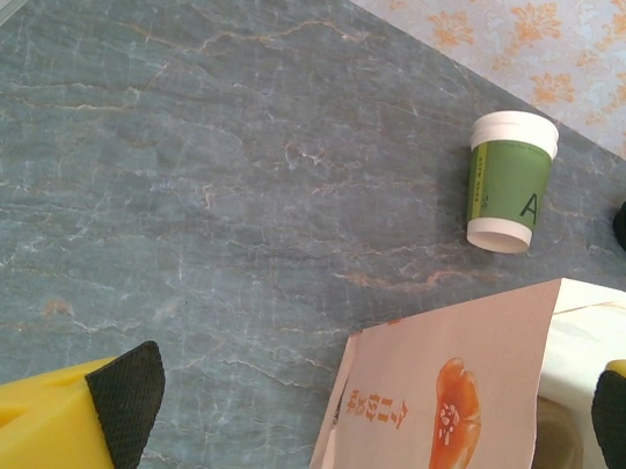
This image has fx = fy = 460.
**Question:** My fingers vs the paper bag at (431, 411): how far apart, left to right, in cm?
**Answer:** right 2.8

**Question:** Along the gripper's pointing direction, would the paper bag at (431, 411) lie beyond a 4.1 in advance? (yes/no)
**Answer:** No.

